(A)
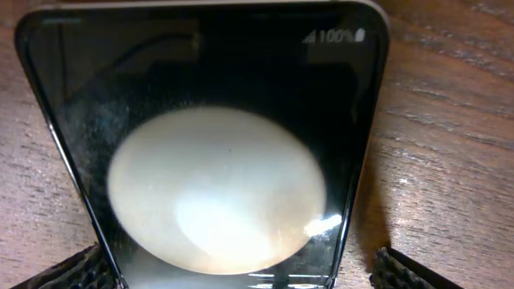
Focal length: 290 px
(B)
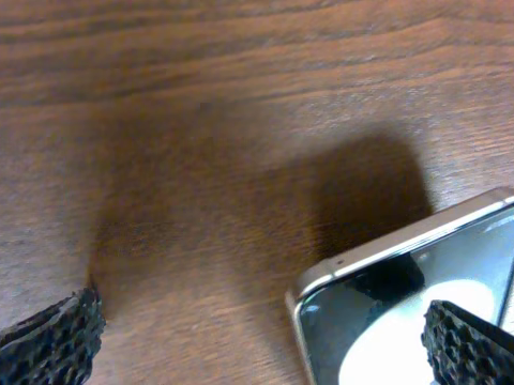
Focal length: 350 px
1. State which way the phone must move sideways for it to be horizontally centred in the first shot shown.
Right
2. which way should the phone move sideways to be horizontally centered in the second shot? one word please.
Left
